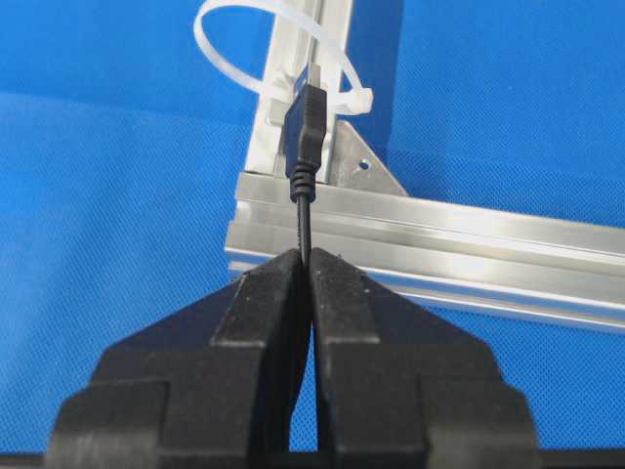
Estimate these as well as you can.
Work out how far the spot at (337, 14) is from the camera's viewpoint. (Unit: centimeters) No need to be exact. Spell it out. Twenty-five centimetres.
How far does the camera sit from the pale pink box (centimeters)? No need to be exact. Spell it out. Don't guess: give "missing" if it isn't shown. missing
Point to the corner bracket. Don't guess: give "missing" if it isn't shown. (359, 166)
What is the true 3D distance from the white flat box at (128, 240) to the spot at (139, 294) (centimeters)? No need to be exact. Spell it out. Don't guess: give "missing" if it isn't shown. missing
